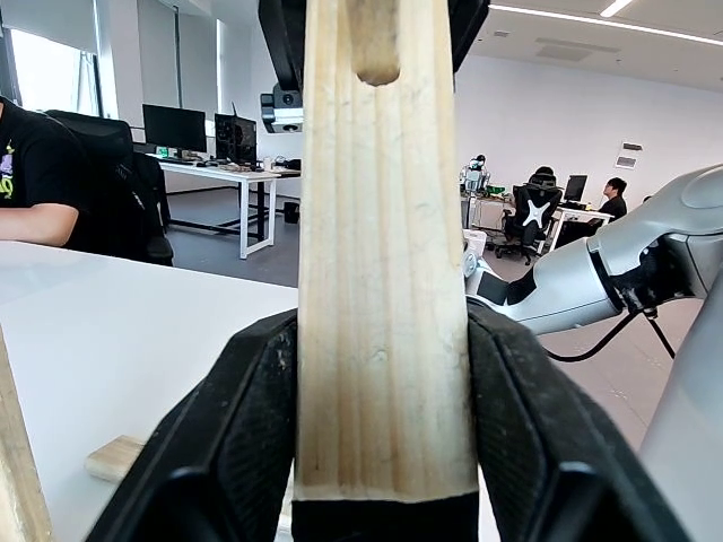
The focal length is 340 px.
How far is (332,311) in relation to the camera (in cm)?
8.0

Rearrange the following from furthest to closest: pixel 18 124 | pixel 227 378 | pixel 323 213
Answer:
1. pixel 18 124
2. pixel 323 213
3. pixel 227 378

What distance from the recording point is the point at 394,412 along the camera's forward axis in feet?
0.24

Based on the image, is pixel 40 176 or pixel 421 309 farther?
pixel 40 176

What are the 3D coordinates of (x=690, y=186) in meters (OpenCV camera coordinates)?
(0.244, -0.082, 0.261)

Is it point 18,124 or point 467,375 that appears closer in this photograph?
point 467,375

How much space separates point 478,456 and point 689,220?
11.59 inches

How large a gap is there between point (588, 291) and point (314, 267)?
0.968 ft

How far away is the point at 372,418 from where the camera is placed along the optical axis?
0.243 ft

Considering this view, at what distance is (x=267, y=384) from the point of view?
0.216ft

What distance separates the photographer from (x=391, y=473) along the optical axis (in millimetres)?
73

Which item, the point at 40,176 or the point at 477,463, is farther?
the point at 40,176

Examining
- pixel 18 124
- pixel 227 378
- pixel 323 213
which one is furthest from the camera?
pixel 18 124

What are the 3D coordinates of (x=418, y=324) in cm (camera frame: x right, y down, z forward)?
(1.0, 0.7, 7.8)

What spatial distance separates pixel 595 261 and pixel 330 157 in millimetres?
295

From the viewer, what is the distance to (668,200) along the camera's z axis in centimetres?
27.2

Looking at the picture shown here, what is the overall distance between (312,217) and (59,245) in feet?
3.48

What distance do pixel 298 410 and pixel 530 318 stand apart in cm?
30.1

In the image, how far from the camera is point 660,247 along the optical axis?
0.894 feet

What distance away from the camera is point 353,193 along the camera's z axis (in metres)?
0.08

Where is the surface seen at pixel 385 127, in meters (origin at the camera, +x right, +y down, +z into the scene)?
(0.003, -0.042, 0.086)

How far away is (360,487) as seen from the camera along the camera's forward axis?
0.238ft
